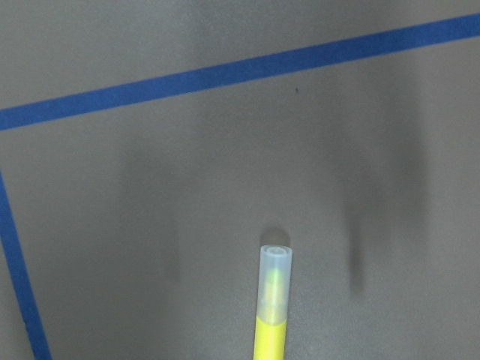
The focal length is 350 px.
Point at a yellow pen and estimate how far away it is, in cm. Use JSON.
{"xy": [275, 256], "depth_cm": 17.0}
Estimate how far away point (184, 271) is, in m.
0.18
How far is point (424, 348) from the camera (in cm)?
18.4
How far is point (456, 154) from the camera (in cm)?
16.7
